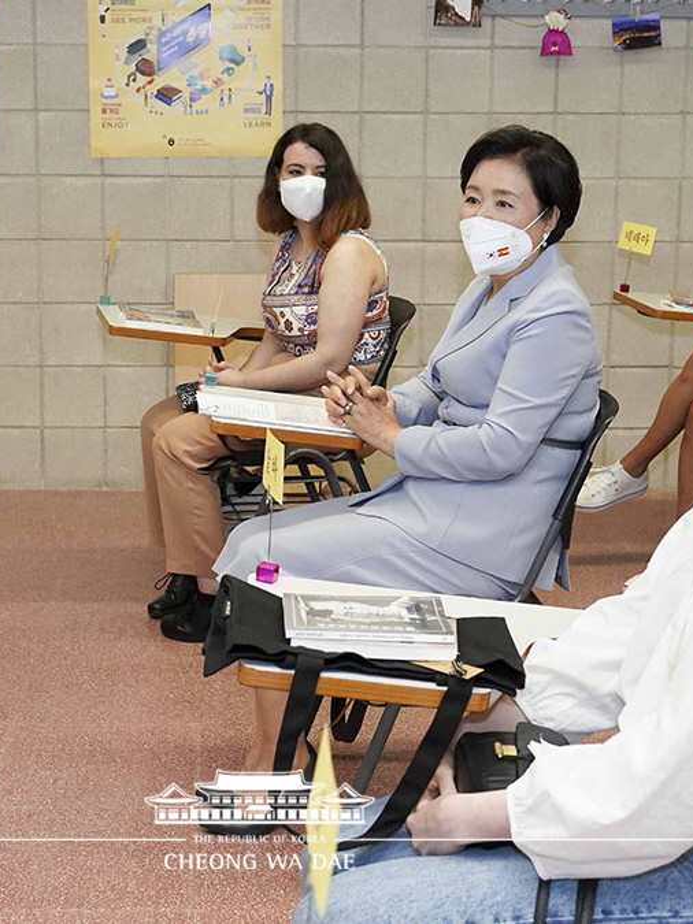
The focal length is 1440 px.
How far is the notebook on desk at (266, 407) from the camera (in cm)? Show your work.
Edge pixels: (197, 410), (343, 426)
Physical size: about 31.1 cm
Apparent size = sqrt((343 - 197)^2 + (426 - 410)^2) = 147 px
Distance from the camera = focal length * physical size / apparent size = 1440 * 31.1 / 147 = 304.7 cm
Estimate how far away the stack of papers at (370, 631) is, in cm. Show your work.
Edge pixels: (284, 626), (455, 627)
Physical size: about 21.6 cm
Apparent size = sqrt((455 - 284)^2 + (627 - 626)^2) = 171 px
Distance from the camera = focal length * physical size / apparent size = 1440 * 21.6 / 171 = 181.9 cm
